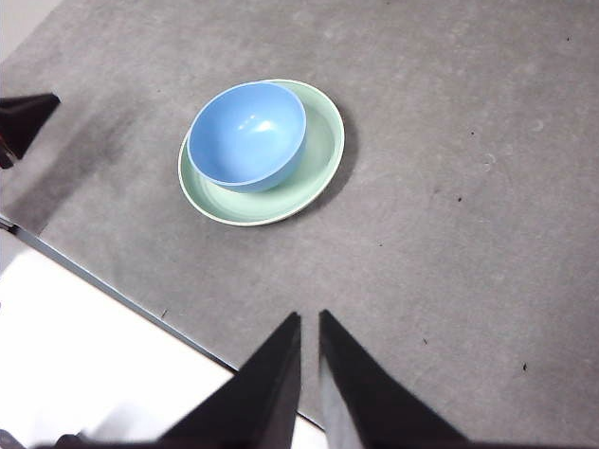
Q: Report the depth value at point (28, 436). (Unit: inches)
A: around 17.2 inches
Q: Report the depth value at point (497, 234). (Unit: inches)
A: around 16.1 inches
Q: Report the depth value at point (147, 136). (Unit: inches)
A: around 22.7 inches
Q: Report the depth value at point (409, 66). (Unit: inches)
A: around 20.5 inches
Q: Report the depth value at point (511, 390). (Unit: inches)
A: around 13.9 inches
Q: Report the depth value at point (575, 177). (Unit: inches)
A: around 16.3 inches
